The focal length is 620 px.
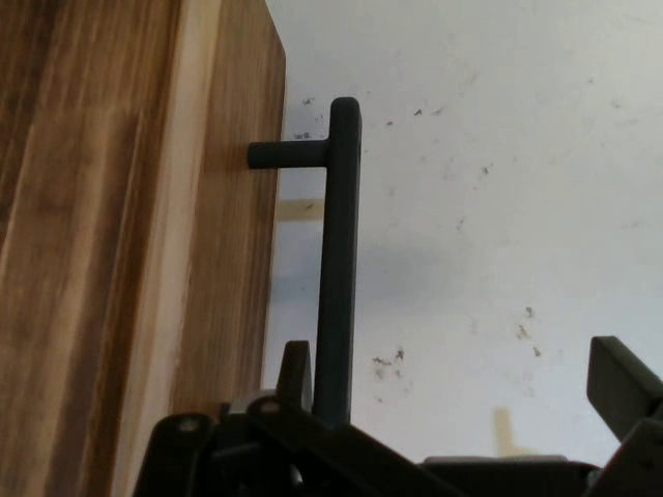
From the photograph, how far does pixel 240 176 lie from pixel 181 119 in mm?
51

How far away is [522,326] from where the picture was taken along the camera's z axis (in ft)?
1.065

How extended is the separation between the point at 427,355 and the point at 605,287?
9.7cm

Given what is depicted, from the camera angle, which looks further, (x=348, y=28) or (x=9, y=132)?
(x=348, y=28)

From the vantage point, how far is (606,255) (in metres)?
0.329

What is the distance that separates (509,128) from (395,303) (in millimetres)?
123

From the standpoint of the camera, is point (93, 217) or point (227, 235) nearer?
point (93, 217)

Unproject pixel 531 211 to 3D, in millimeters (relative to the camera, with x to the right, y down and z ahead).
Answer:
(110, -20, 345)

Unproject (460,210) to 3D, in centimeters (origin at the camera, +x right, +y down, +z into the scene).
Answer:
(7.2, -2.1, 35.4)

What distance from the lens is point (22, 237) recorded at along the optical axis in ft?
0.783

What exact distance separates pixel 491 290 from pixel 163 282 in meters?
0.177

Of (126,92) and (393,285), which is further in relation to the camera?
(393,285)

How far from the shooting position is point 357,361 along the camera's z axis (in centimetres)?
33.6

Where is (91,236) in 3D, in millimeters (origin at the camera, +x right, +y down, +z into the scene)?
(-89, -4, 235)

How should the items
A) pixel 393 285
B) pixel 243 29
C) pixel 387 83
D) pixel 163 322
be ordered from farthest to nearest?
pixel 387 83
pixel 393 285
pixel 243 29
pixel 163 322

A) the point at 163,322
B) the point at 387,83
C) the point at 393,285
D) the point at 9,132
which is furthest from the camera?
the point at 387,83

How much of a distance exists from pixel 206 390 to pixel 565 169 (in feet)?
0.745

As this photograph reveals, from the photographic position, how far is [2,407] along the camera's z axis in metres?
0.217

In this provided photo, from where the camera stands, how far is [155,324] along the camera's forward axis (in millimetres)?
235

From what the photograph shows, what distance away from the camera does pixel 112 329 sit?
0.226m

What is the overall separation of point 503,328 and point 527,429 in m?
0.051

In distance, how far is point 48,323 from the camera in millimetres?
225

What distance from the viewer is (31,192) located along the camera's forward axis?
24.5 cm
